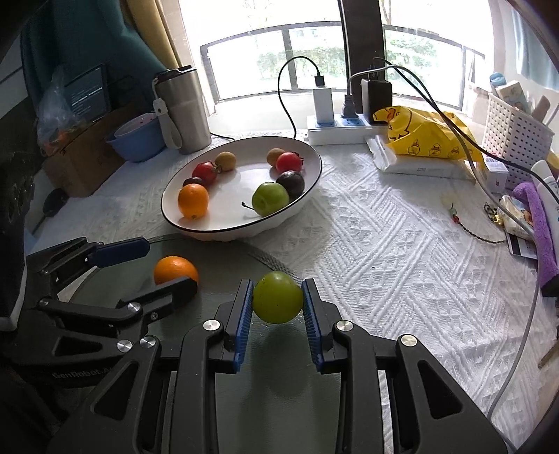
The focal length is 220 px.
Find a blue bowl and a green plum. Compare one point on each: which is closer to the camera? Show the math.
Blue bowl: pixel (140, 144), depth: about 34.5 cm
Green plum: pixel (276, 295), depth: about 10.6 cm
Comparison: 10.6 < 34.5
Answer: green plum
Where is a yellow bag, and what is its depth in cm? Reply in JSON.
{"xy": [416, 133], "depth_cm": 18.0}
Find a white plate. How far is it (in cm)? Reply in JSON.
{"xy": [227, 221], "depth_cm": 20.3}
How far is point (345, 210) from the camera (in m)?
0.195
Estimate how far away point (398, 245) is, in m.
0.155
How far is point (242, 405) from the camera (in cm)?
9.4
